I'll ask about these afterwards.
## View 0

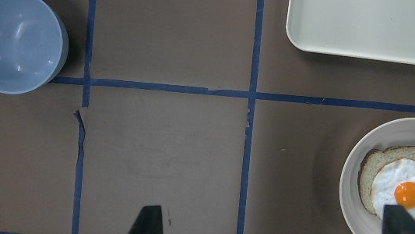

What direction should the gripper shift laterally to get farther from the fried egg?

left

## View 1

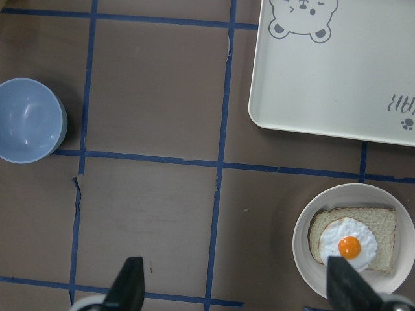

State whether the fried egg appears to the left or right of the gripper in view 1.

right

